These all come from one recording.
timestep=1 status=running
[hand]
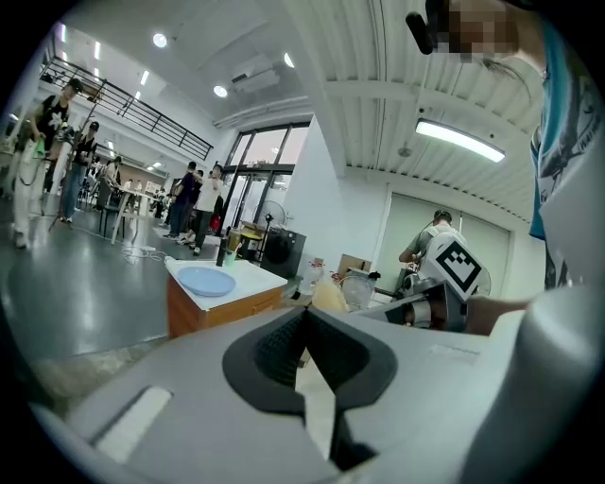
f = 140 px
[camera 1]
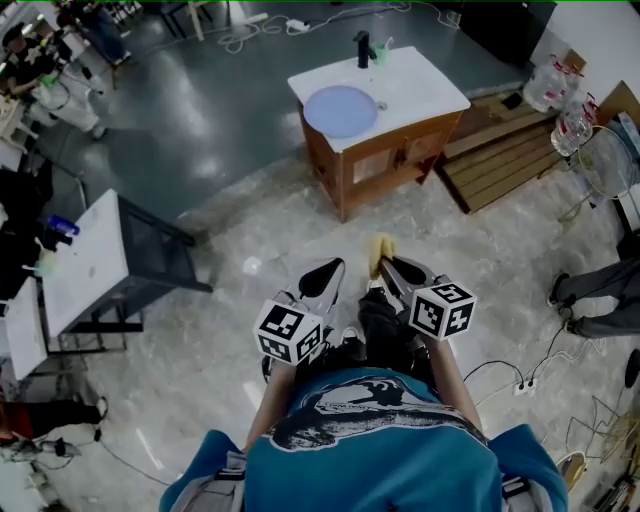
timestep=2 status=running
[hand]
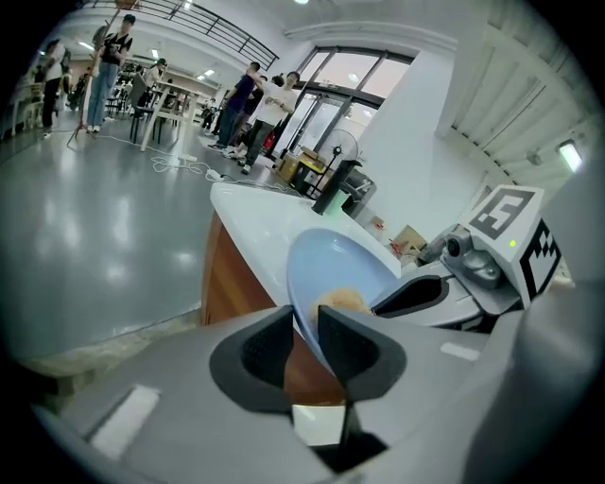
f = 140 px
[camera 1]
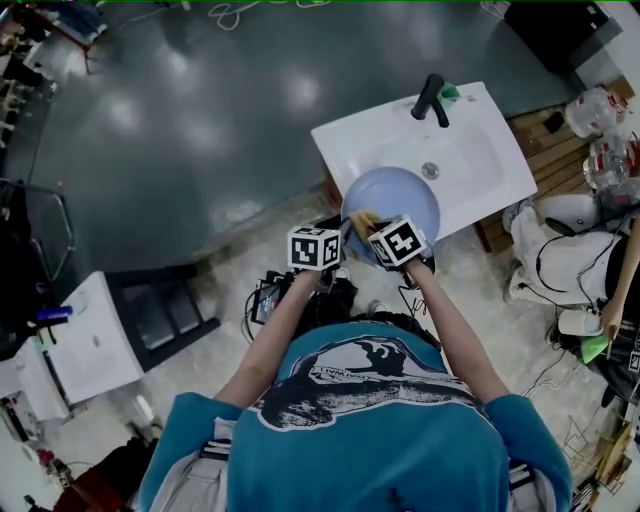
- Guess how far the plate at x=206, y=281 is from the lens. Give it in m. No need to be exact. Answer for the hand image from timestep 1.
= 0.5
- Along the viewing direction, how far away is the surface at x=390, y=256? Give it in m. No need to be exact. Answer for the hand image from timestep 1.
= 2.6
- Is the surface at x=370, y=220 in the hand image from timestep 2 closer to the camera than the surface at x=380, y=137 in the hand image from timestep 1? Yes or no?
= no
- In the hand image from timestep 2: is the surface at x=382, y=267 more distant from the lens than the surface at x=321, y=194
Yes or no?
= no
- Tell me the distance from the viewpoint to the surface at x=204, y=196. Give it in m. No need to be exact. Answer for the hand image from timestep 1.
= 2.2
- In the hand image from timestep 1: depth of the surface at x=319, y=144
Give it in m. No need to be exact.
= 3.2
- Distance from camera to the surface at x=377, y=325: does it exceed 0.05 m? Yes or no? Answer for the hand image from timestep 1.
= yes
